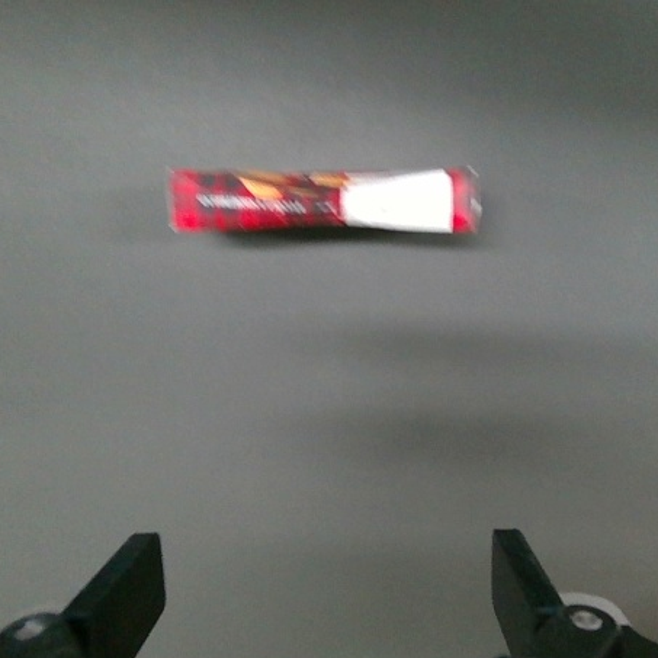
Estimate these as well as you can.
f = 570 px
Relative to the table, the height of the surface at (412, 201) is 4 in.
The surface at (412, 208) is 4 in above the table.
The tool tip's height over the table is 14 in.
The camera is 20 in above the table.
